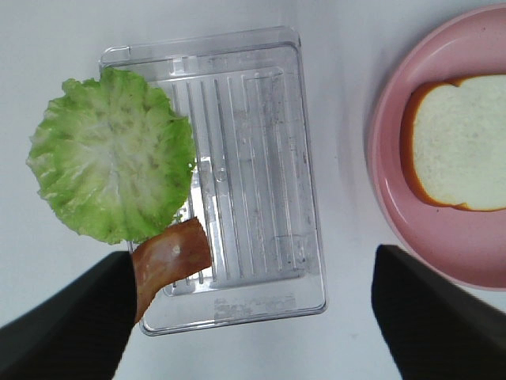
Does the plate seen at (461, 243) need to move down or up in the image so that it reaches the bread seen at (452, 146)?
up
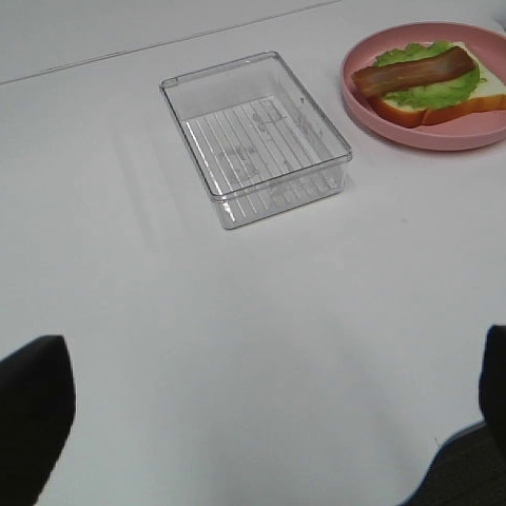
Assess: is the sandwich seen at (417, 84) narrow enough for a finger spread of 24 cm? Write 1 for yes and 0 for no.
1
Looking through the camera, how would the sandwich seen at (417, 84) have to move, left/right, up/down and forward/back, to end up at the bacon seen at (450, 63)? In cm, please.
3.7 cm right / 2.4 cm up / 0.8 cm forward
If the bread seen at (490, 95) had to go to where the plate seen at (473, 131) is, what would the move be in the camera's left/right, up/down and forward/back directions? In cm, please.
1.9 cm left / 3.8 cm down / 0.5 cm back
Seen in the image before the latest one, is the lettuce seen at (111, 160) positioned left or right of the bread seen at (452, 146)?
left
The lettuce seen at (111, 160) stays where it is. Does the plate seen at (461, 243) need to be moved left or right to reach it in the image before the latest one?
left
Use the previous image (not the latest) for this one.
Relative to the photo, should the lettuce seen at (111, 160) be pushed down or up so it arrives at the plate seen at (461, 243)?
down
